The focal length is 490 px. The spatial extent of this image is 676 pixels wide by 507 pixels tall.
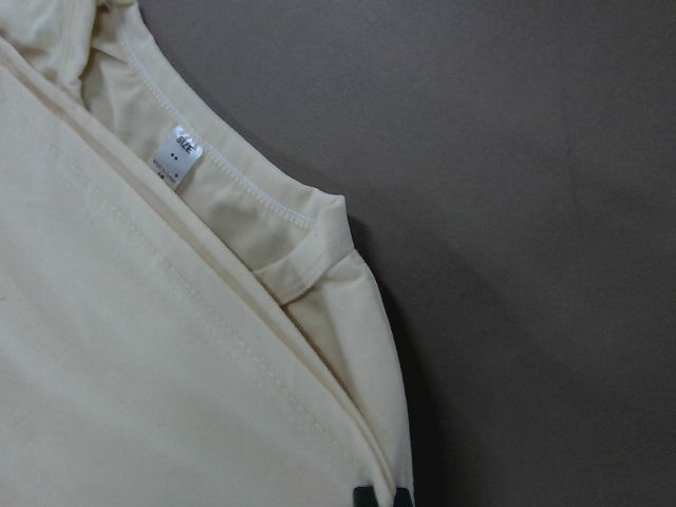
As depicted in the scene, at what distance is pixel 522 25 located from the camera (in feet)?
0.584

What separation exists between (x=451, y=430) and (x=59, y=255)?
0.669 feet

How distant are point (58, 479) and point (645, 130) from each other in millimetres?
302

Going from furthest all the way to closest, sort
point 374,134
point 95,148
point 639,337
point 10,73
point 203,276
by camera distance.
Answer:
1. point 10,73
2. point 95,148
3. point 203,276
4. point 374,134
5. point 639,337

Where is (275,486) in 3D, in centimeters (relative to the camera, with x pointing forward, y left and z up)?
(19.8, 2.6, -9.5)

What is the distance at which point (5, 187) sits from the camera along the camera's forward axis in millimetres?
261

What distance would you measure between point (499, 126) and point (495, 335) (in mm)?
77

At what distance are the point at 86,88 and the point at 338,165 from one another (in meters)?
0.143

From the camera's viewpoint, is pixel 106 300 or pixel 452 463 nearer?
pixel 452 463

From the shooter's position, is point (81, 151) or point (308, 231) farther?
point (81, 151)

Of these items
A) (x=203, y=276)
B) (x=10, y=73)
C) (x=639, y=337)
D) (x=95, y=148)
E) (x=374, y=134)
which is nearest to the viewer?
(x=639, y=337)

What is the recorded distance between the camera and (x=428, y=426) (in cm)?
18.5

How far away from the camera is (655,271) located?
162 mm

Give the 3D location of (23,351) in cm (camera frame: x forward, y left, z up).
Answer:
(25.3, 16.4, -5.2)

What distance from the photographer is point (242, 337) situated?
209 millimetres

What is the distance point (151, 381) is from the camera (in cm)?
23.0

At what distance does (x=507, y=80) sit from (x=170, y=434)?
0.682 ft

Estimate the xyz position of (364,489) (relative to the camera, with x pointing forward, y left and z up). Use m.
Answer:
(0.161, -0.008, -0.078)

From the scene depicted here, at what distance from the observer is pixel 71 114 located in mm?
247

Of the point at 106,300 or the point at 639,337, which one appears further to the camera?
the point at 106,300

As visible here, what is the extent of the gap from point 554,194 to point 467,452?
0.324ft

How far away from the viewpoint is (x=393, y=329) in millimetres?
191

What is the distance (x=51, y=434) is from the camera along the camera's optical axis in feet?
0.820
